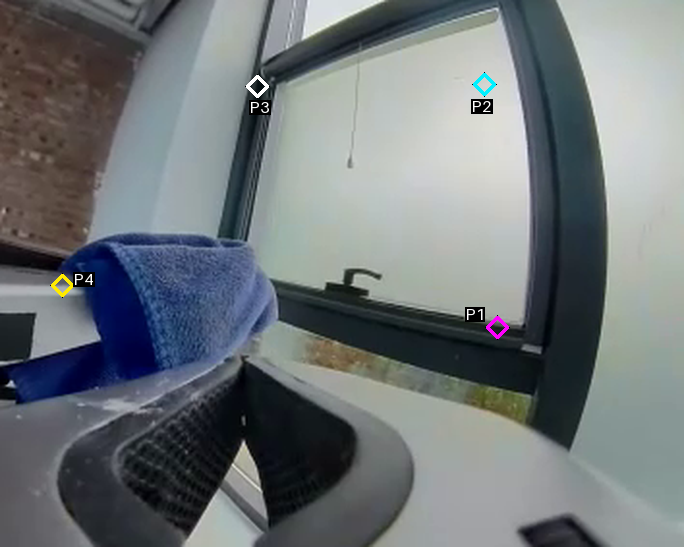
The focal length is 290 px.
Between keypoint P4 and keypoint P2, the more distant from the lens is keypoint P2.
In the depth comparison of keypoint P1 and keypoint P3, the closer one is keypoint P1.
